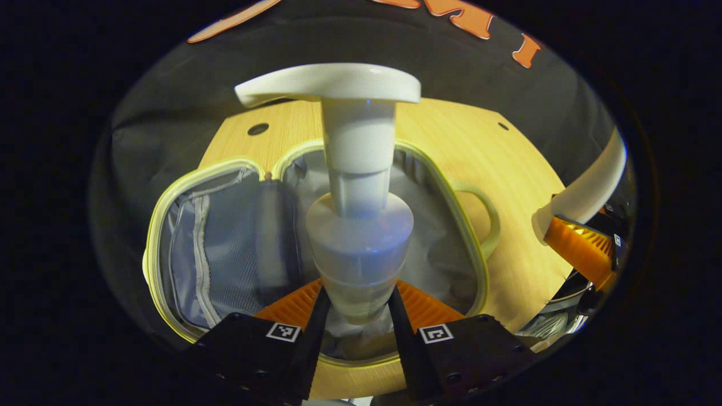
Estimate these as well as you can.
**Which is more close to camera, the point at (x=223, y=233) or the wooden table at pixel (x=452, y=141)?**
the point at (x=223, y=233)

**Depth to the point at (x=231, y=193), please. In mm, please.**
225 mm

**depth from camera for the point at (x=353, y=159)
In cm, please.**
6.0 cm

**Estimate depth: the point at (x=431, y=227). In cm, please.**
22.3 cm

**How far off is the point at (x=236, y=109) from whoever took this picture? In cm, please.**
37.6 cm

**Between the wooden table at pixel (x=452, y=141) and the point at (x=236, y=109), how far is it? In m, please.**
0.612 m

